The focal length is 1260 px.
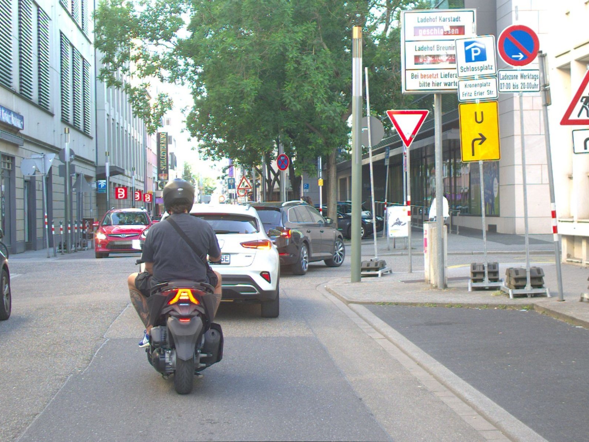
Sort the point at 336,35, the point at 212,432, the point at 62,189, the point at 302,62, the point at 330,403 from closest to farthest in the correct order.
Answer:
the point at 212,432 → the point at 330,403 → the point at 302,62 → the point at 336,35 → the point at 62,189

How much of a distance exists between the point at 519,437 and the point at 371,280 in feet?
47.3

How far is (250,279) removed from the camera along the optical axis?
15.6 metres

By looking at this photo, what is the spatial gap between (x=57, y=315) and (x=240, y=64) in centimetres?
2453

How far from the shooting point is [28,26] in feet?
149

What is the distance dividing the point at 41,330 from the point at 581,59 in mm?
12958

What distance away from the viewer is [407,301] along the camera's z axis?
18.2 meters

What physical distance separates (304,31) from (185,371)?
2851 cm

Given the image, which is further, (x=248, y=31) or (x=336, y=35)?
(x=336, y=35)

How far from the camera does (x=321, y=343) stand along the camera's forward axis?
13.7 m

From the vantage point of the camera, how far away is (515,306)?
16640 mm

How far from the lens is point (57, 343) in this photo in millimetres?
13695

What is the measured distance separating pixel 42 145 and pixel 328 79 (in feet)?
49.5

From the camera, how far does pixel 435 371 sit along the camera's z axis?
38.1 ft

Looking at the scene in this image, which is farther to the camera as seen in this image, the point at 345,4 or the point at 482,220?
the point at 482,220

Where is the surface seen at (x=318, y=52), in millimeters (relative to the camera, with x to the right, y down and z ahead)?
(786, -5487, 41323)

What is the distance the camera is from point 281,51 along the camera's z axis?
4122 centimetres

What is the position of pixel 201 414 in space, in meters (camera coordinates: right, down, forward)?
(-0.68, 1.40, 9.21)

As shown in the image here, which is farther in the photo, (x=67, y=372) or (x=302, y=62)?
(x=302, y=62)

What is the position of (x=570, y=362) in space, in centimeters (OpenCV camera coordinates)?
(254, 130, 1169)

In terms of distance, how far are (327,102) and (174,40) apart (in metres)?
9.08

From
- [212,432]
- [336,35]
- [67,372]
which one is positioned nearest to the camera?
[212,432]

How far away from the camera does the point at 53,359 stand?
12397mm
